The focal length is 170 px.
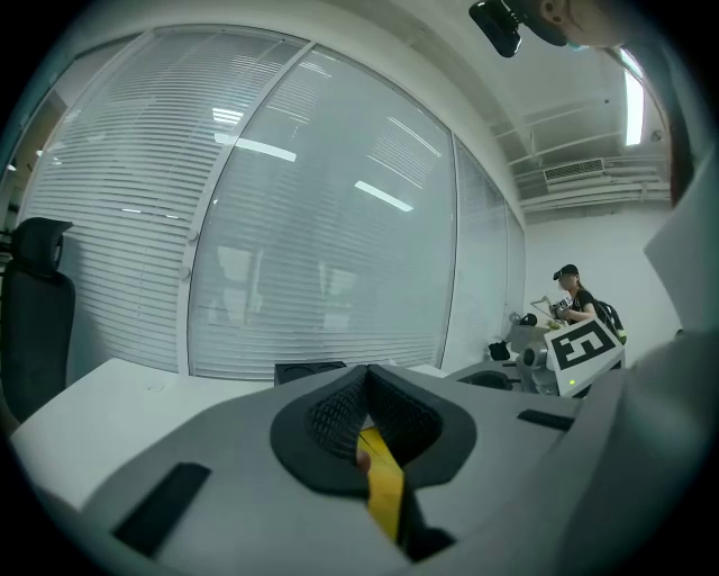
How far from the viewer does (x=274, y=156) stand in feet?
1.372

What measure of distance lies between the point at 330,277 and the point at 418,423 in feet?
1.615

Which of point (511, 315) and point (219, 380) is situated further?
point (511, 315)

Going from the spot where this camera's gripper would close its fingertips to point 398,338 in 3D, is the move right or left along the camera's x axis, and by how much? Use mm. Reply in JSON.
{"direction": "right", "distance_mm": 142}

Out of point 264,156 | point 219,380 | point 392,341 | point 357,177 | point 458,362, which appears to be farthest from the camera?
point 458,362

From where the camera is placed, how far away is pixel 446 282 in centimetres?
81.8

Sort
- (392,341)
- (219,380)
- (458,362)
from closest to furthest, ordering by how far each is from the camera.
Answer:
(219,380) < (392,341) < (458,362)

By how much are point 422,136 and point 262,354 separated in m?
1.259

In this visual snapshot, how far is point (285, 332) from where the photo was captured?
1.530ft

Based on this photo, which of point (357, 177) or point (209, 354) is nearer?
point (209, 354)

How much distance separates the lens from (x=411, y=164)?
694mm

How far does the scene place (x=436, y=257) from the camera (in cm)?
77.6

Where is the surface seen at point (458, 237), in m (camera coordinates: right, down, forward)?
(0.547, -0.270, 0.865)

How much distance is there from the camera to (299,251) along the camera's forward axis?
0.480 metres

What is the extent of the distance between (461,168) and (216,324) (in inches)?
59.60

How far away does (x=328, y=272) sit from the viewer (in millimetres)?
527

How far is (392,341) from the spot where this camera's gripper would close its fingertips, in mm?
589

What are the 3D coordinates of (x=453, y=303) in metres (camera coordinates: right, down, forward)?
(0.489, 0.094, 0.842)

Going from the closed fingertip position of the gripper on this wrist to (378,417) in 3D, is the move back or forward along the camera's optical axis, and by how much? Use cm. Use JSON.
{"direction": "back", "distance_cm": 2.1}

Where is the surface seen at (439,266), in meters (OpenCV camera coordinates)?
(0.383, -0.097, 0.790)

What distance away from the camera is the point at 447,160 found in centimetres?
85.1

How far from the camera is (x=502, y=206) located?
137.3cm

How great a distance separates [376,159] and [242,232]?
0.574 m

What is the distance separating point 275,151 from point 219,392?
697 mm

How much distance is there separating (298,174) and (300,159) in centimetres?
6.2

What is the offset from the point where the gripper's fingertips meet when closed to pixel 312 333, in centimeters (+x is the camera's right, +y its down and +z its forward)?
(-16.1, 9.6, 39.8)

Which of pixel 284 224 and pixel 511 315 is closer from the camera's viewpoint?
pixel 284 224
